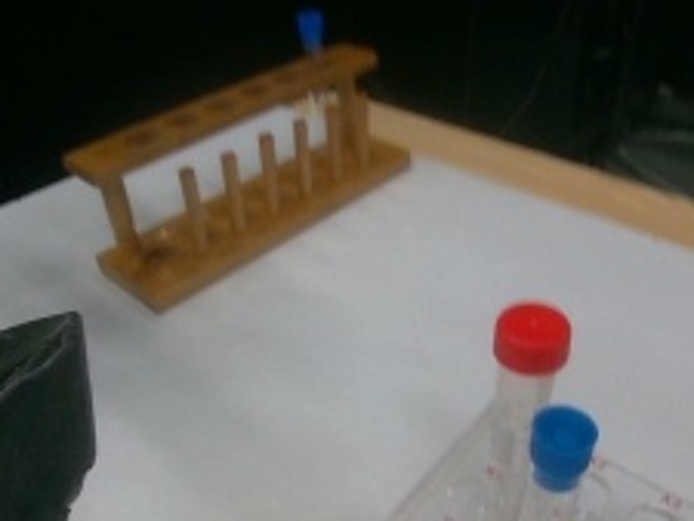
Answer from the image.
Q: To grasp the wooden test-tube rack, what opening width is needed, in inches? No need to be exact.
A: About 4 inches
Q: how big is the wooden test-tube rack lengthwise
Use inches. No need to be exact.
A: About 8 inches
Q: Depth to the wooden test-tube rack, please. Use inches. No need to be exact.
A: About 17 inches
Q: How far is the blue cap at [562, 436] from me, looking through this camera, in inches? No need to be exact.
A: About 7 inches
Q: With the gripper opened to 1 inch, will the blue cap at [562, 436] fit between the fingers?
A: Yes
